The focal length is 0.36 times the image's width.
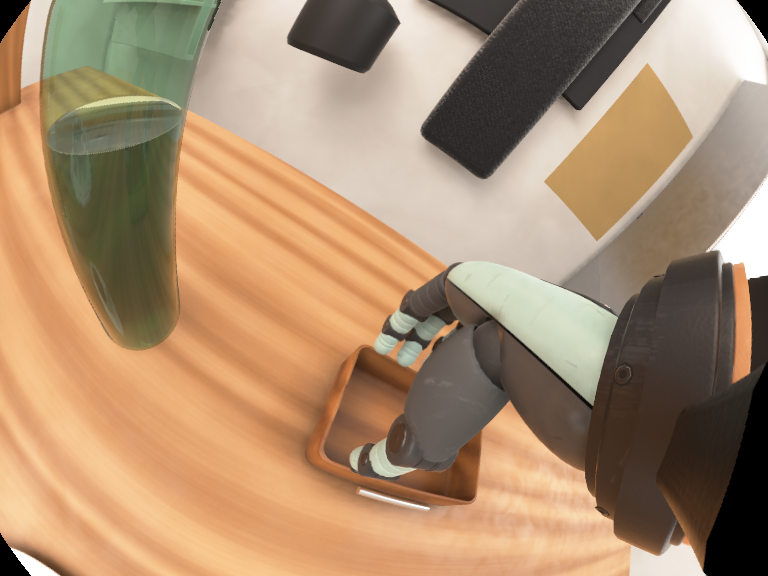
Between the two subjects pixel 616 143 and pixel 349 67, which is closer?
pixel 349 67

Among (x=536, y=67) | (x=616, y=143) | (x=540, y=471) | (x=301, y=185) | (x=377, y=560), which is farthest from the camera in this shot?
(x=616, y=143)

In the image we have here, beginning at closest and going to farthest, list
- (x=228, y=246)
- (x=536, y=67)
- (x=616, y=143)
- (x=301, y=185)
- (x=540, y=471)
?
(x=228, y=246) < (x=540, y=471) < (x=301, y=185) < (x=536, y=67) < (x=616, y=143)

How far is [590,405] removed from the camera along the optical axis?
39mm

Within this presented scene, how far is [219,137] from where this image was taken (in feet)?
1.152

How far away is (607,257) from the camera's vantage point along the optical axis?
0.911m

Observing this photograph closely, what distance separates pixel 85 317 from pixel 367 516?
0.903ft

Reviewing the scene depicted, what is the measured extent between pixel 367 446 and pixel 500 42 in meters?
0.988

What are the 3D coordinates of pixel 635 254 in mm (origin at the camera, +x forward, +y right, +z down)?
(763, 1001, -133)

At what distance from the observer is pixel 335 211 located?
1.255 feet

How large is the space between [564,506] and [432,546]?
257mm

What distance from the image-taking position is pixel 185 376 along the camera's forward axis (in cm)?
15.8

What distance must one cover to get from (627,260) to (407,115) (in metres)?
1.038

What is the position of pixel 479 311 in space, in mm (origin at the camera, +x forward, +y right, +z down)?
(84, 30, 7)

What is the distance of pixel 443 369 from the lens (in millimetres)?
76

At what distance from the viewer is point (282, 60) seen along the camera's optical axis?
789 mm

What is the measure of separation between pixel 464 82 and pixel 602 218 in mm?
792

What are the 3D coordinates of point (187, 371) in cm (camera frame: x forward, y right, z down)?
(16.2, -14.6, 6.2)

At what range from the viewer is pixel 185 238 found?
0.733 ft

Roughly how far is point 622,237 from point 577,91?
2.130ft

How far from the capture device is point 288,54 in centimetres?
77.0

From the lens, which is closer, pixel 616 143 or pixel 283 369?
pixel 283 369

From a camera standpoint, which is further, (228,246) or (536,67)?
(536,67)
